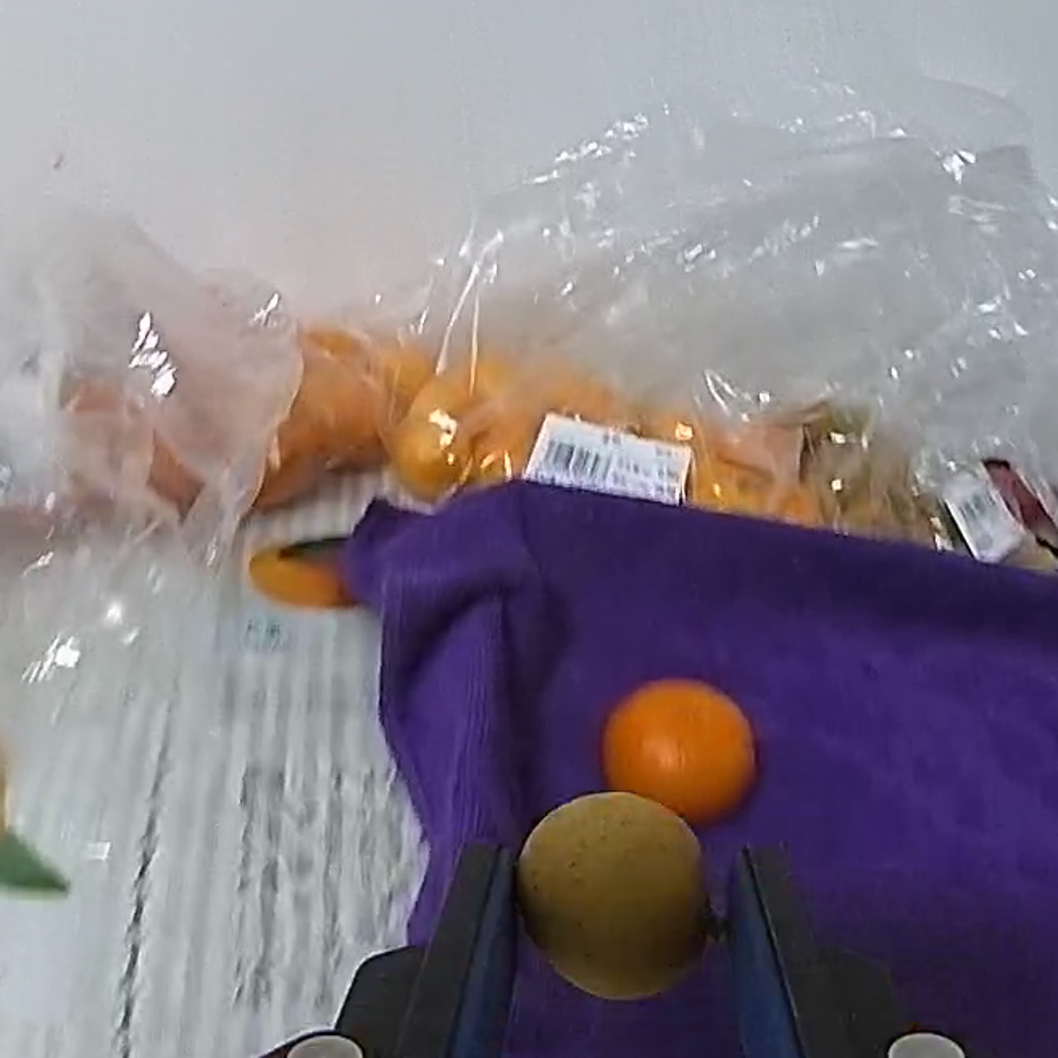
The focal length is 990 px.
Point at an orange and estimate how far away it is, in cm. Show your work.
Pixel: (676, 741)
Opposite edges: (610, 715), (754, 777)
Size in the image = √((754 - 610)² + (777 - 715)²) = 157 px
Physical size ≈ 4.2 cm
Depth = focal length · physical size / size in the image = 990 · 4.2 / 157 = 26.5 cm
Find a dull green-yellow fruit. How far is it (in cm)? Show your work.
Pixel: (613, 894)
Opposite edges: (598, 793), (626, 999)
Size in the image = √((626 - 598)² + (999 - 793)²) = 208 px
Physical size ≈ 2.6 cm
Depth = focal length · physical size / size in the image = 990 · 2.6 / 208 = 12.4 cm
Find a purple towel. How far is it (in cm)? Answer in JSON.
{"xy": [1016, 778], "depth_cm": 31.0}
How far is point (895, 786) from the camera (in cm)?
29.5
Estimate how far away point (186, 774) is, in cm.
24.3
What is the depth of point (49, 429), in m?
0.256
